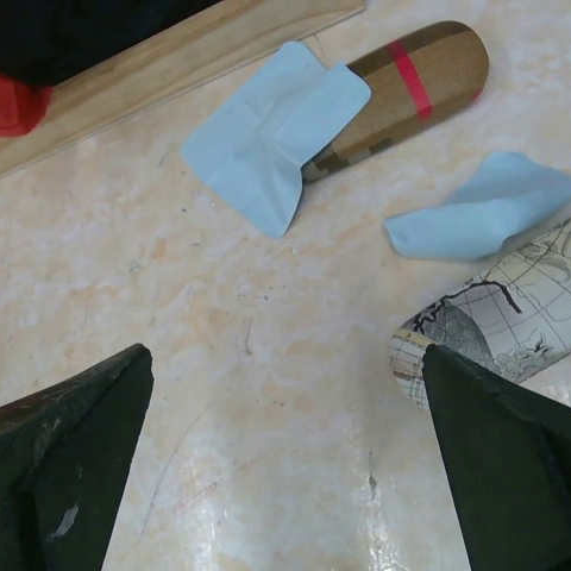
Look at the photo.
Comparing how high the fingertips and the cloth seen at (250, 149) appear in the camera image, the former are lower.
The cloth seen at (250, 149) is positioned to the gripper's left.
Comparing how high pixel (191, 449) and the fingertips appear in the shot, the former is lower.
